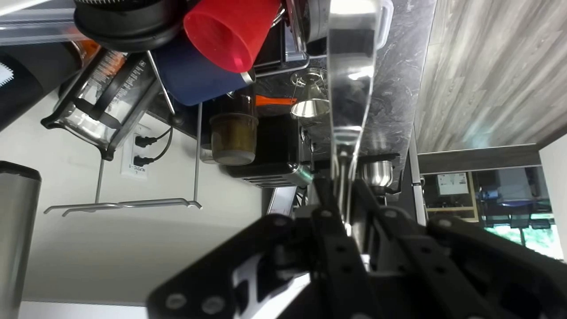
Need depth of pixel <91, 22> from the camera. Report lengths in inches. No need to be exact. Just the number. 11
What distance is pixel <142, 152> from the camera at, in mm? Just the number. 696
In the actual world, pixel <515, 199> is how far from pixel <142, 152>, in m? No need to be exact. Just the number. 5.69
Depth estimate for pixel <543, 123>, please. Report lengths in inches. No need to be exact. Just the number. 147
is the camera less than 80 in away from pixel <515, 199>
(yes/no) no
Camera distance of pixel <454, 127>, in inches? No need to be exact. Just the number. 150
